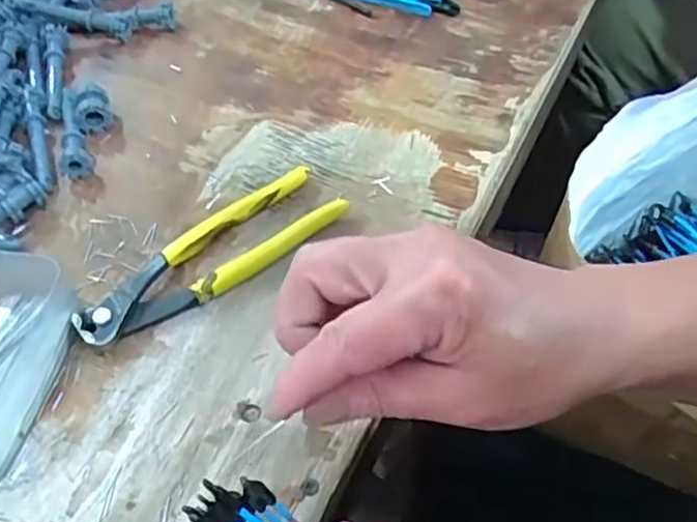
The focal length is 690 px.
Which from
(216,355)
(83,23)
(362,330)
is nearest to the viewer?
(362,330)

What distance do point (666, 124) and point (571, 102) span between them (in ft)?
0.580

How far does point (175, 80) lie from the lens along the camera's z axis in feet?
1.771

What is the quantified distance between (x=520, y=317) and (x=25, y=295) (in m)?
0.312

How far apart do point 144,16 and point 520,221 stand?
68.9 centimetres

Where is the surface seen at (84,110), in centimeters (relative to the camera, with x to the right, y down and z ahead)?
(-18.3, -10.4, 48.6)

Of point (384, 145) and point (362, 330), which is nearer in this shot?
point (362, 330)

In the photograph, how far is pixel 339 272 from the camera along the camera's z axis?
229 millimetres

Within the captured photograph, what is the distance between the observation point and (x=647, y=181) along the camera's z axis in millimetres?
681

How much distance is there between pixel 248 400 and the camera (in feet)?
1.156

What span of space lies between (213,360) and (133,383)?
0.043 meters

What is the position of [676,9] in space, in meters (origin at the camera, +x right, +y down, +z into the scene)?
(0.325, -0.248, 0.687)

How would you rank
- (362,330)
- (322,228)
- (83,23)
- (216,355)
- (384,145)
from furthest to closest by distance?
(83,23) > (384,145) > (322,228) > (216,355) > (362,330)

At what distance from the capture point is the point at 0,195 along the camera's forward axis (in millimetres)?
433

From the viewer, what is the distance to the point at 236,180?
1.494ft

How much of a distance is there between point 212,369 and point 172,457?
0.165 feet

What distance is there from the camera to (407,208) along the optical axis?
0.424 m

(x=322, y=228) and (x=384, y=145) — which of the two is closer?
(x=322, y=228)

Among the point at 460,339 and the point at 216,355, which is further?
the point at 216,355

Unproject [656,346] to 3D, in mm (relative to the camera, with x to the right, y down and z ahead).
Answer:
(105, 29, 235)

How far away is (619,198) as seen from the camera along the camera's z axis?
0.670m

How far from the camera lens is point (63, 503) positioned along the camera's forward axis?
0.328 m

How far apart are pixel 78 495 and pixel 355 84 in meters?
0.327
